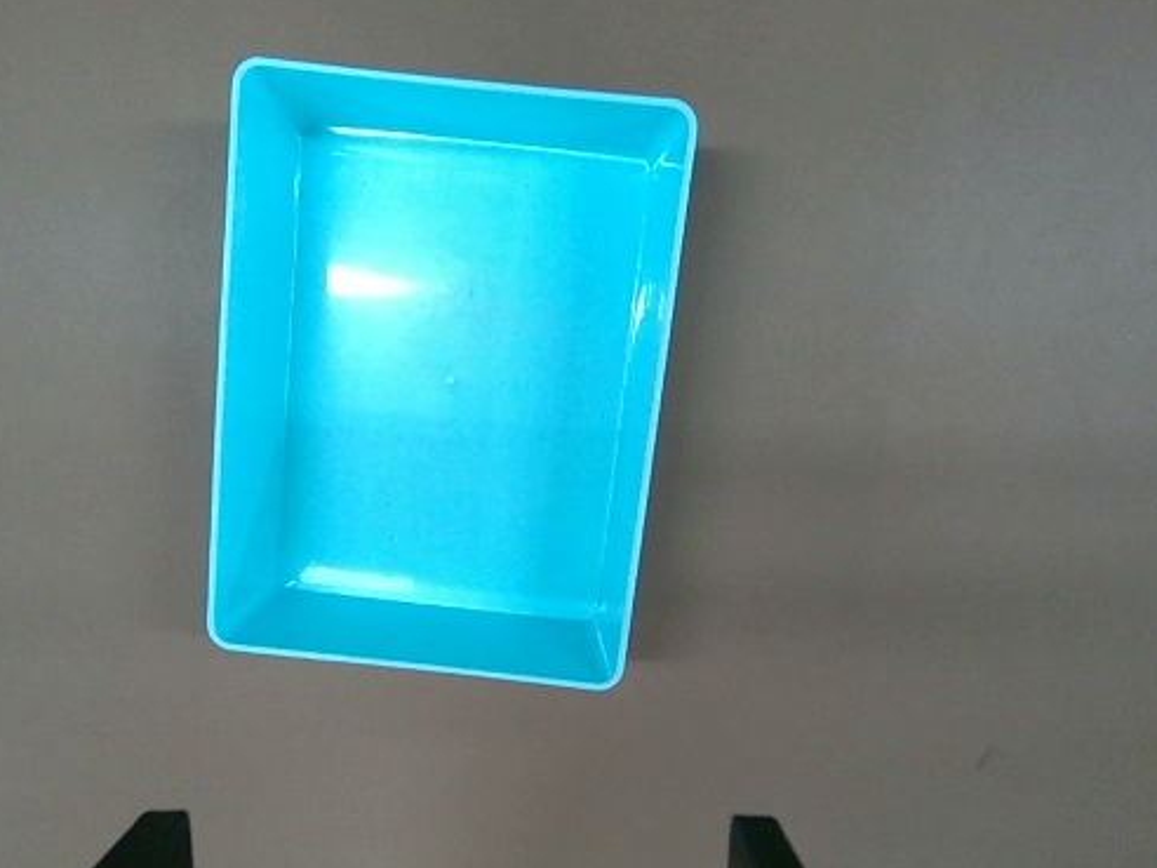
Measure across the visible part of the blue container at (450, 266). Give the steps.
Real size ≈ 32.2 cm
Opposite edges: (409, 667), (468, 80)
Size in pixels = √((468 − 409)² + (667 − 80)²) = 590 px
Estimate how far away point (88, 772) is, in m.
0.650
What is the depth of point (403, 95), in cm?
48.4
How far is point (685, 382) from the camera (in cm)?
59.1
